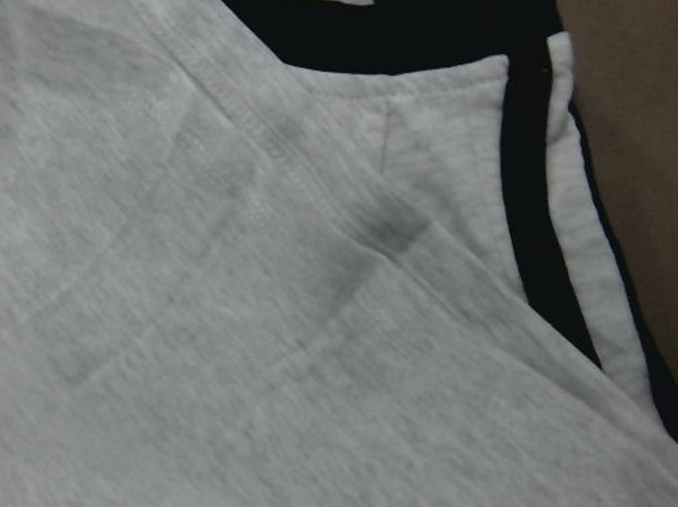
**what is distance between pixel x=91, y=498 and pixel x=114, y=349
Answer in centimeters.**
Somewhere around 4.4 centimeters.

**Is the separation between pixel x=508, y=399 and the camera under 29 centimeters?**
Yep

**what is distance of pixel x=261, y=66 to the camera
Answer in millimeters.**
Approximately 183 millimeters.

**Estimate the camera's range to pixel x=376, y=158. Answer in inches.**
About 6.9 inches from the camera.

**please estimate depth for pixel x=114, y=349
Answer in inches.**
The camera is 7.4 inches from pixel x=114, y=349.

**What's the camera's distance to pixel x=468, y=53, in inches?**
That's 6.7 inches.

